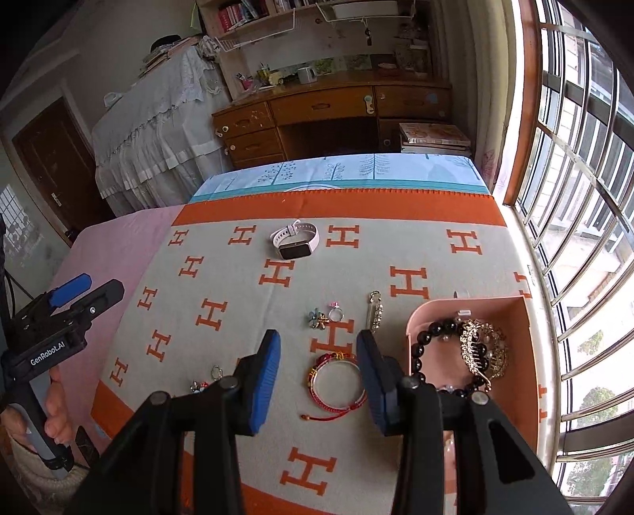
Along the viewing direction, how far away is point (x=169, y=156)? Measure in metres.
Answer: 1.143 metres
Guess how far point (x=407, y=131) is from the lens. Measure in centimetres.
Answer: 72.9 centimetres
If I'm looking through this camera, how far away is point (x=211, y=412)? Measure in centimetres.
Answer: 6.1 centimetres
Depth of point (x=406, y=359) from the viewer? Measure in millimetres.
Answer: 192 millimetres
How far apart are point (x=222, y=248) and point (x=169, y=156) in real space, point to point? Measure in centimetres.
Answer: 124.7 centimetres
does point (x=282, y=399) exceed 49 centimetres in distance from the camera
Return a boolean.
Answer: false
